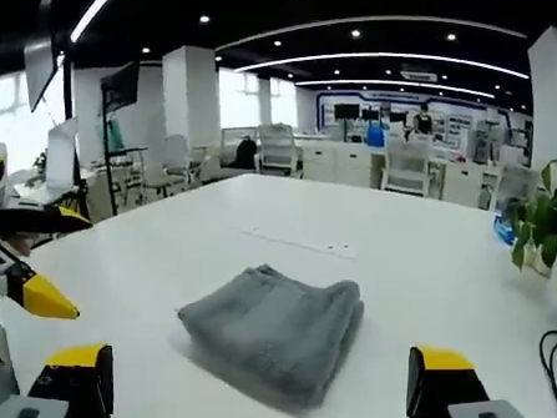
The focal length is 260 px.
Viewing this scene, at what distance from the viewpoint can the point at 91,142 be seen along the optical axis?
12.474ft

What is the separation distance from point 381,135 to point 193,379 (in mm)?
3810

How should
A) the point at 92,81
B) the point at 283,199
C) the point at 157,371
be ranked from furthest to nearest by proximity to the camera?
the point at 92,81, the point at 283,199, the point at 157,371

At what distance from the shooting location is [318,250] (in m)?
0.548

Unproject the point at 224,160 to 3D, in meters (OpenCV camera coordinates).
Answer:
(-0.689, -0.644, 3.341)

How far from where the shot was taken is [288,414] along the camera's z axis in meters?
0.200

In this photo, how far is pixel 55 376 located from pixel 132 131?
5307 mm

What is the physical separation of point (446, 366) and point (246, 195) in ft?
3.110

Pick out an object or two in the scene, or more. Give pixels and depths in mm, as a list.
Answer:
- towel (274, 331): 274 mm

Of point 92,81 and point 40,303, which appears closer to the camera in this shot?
point 40,303

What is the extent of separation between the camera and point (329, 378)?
9.61 inches

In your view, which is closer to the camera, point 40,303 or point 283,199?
point 40,303

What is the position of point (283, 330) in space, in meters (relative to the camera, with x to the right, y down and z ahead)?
(0.008, 0.137, 0.276)

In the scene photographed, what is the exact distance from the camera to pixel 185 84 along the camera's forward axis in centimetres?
420.7

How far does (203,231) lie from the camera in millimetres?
658

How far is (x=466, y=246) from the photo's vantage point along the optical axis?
0.542 metres

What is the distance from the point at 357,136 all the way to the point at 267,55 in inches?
117.12

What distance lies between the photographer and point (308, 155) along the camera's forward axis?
3.152 m
